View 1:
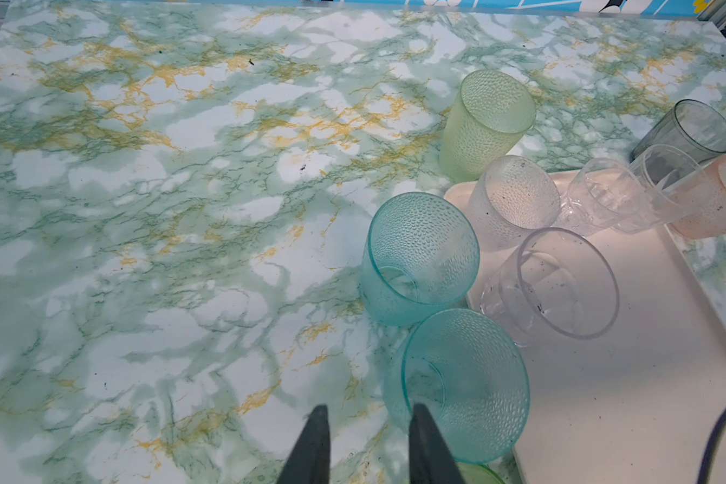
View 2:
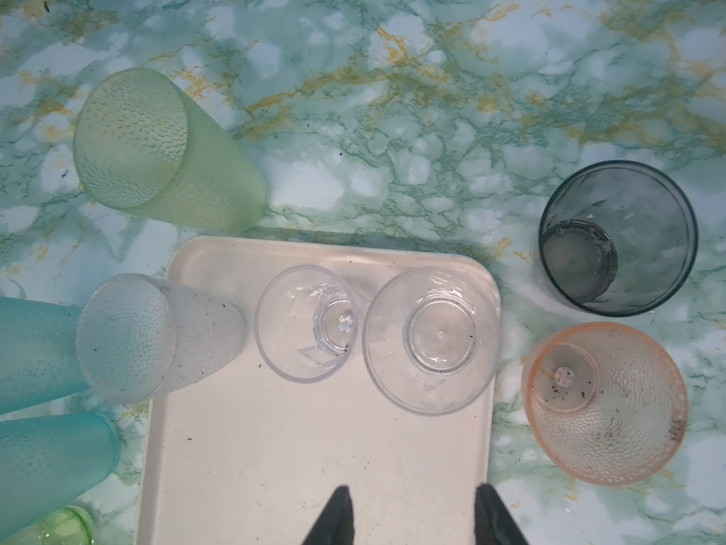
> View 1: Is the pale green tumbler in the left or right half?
Right.
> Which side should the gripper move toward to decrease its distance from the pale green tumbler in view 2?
Left.
